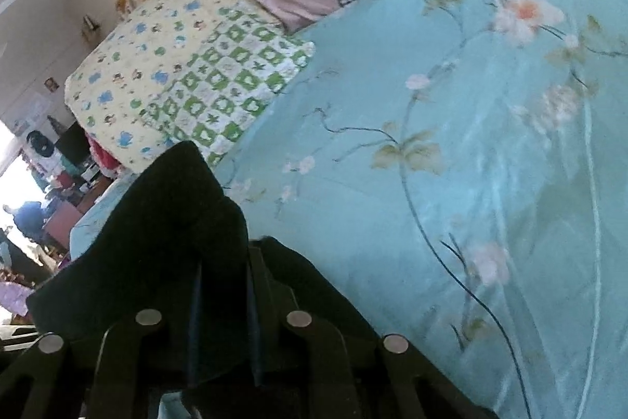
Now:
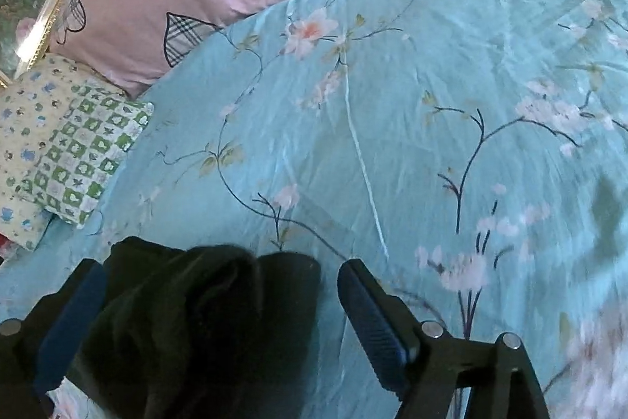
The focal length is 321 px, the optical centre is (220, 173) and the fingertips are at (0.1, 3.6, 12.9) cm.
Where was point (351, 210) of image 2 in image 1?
[567, 349]
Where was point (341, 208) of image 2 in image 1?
[557, 337]
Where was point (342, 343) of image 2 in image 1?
out of view
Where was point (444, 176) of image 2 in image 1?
out of view
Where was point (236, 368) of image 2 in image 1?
out of view
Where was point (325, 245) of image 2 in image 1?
[520, 388]
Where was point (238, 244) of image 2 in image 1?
[403, 309]
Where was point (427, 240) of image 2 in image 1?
out of view
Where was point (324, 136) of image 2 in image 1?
[555, 189]
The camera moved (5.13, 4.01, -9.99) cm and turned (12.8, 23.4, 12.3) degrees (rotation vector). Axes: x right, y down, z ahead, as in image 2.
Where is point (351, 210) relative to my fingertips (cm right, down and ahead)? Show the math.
Match in image 1: (567, 349)
Lens distortion: too large to triangulate
Depth: about 20.4 cm
Right of the camera: about 8.9 cm
Down from the camera: about 2.4 cm
Offset = (right, down, depth) - fingertips = (8.9, 2.4, 20.4) - (0.1, 3.6, 12.9) = (8.8, -1.2, 7.5) cm
Between the fingers? no
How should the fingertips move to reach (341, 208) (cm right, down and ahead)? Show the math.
Match in image 1: (557, 337)
Lens distortion: too large to triangulate
Depth: about 21.4 cm
Right of the camera: about 8.5 cm
Down from the camera: about 2.4 cm
Offset = (right, down, depth) - fingertips = (8.5, 2.4, 21.4) - (0.1, 3.6, 12.9) = (8.4, -1.2, 8.5) cm
Between the fingers? no
